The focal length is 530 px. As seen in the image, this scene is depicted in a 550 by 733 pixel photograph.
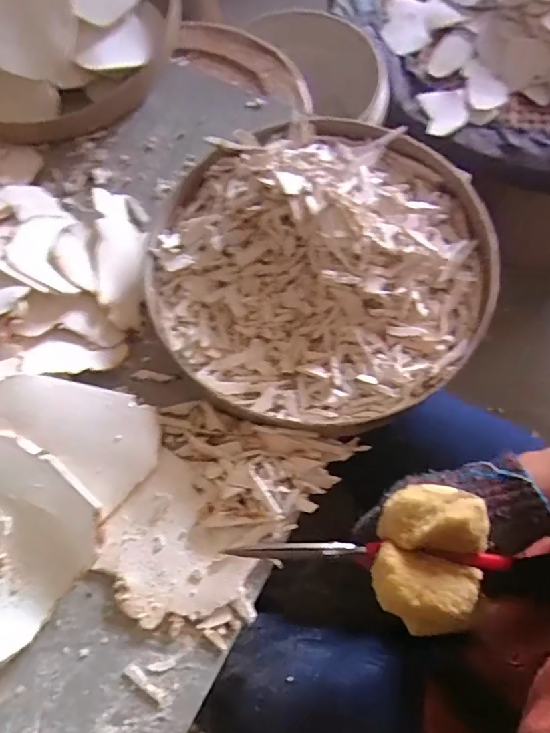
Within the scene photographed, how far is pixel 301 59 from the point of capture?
0.91 metres

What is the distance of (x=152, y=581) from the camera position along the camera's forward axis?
41.4 cm

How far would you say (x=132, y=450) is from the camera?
436 mm

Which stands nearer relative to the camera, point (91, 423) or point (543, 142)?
point (91, 423)

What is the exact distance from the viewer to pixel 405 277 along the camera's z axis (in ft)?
1.55

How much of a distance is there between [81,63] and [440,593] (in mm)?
587

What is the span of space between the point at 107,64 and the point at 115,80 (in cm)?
1.7

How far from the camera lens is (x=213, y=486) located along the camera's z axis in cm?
43.3

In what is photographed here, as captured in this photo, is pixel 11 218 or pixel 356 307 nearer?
pixel 356 307

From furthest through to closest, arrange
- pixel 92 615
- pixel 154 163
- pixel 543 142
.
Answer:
pixel 543 142
pixel 154 163
pixel 92 615

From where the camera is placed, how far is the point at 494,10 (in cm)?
81.0

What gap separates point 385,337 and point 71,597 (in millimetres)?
336

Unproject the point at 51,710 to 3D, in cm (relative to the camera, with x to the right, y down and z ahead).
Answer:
(-17.0, 26.1, 38.6)

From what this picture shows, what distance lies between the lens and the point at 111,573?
422 mm

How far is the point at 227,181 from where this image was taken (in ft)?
1.70

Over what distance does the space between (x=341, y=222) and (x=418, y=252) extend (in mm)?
73

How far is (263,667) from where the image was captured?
46.1cm

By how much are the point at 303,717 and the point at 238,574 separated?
14.9 cm

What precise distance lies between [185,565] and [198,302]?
0.23m

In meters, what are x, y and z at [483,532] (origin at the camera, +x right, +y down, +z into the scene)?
(0.123, 0.098, 0.313)

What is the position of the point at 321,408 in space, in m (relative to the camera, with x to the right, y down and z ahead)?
(0.039, 0.036, 0.445)

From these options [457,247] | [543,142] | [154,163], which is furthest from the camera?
[543,142]

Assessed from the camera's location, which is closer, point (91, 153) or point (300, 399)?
point (300, 399)
